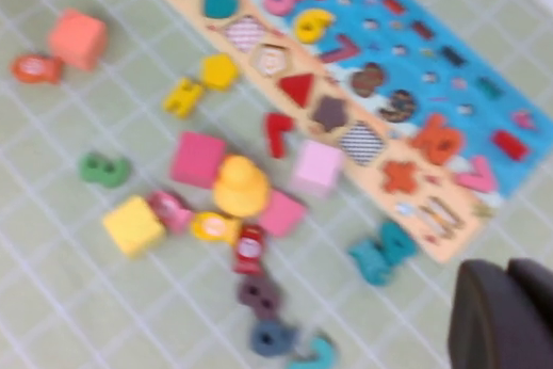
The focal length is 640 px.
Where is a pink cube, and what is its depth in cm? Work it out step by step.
Position in the image: (199, 153)
Edge pixels: (191, 184), (205, 135)
Apparent size = sqrt((205 - 191)**2 + (184 - 135)**2) = 51 px
Real size ~ 4.2 cm
Depth = focal length * real size / apparent size = 640 * 4.2 / 51 = 52.7 cm
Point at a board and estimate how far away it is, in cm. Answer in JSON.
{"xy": [439, 139], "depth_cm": 58.9}
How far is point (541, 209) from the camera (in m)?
0.58
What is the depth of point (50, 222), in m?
0.53
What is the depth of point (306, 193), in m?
0.56
